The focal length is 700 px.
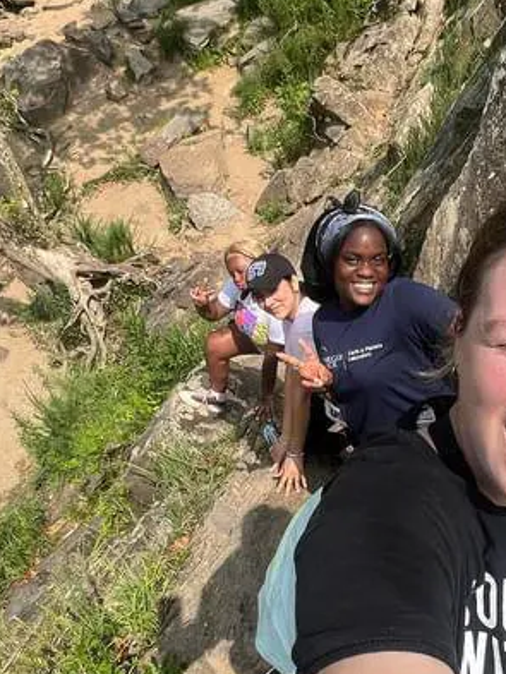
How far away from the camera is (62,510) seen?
19.9 ft

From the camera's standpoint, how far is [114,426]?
6.23 meters

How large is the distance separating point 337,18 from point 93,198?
12.5ft

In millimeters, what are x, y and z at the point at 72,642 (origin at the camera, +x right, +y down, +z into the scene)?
(-867, 1539, 3591)

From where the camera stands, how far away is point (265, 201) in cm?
817

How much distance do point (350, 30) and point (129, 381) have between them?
16.4 ft

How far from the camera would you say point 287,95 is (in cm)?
880

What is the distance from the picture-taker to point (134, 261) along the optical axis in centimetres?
847

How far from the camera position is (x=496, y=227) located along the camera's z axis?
139 cm

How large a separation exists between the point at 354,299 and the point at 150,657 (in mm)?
1914

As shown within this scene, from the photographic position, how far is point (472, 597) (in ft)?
4.10

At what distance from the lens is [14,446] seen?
778 centimetres

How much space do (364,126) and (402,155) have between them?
208 centimetres

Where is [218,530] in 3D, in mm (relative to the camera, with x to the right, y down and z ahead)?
(-158, 1054, 3770)

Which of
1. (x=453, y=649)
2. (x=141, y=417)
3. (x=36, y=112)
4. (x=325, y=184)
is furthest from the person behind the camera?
(x=36, y=112)

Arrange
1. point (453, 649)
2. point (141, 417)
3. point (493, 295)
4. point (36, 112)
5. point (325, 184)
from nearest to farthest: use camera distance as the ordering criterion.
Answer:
point (453, 649)
point (493, 295)
point (141, 417)
point (325, 184)
point (36, 112)

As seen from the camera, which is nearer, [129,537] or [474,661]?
[474,661]

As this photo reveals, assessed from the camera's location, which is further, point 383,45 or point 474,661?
point 383,45

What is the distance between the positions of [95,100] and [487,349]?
1069cm

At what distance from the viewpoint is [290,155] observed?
332 inches

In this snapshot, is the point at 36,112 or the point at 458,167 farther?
the point at 36,112

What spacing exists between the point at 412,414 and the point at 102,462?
15.9ft

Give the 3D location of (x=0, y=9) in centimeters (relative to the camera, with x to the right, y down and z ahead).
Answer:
(-403, -541, 1286)
